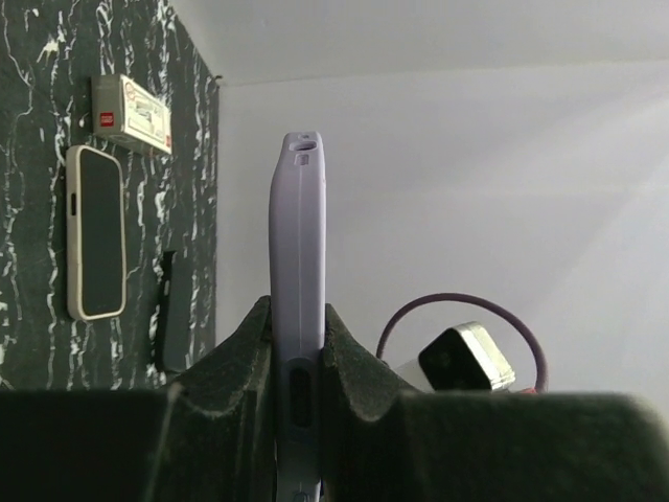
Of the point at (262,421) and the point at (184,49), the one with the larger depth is the point at (184,49).
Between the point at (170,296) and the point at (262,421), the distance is 51 centimeters.
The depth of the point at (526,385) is 75 centimeters.
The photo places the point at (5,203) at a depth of 30 centimeters.
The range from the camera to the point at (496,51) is 79 centimeters.
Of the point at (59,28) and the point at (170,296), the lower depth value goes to the point at (59,28).
